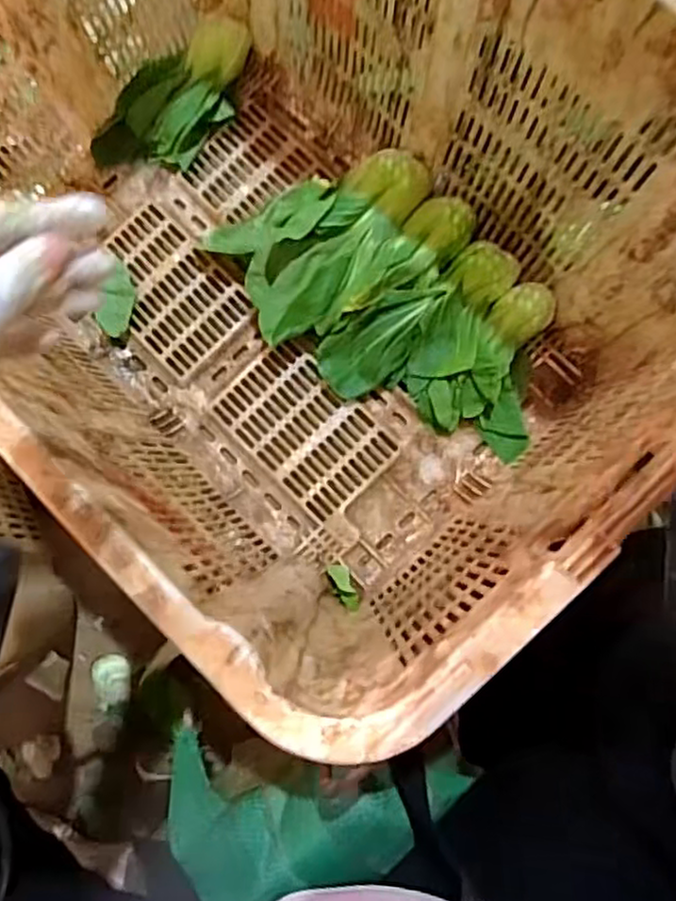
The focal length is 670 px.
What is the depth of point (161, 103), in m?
0.739
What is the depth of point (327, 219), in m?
0.690
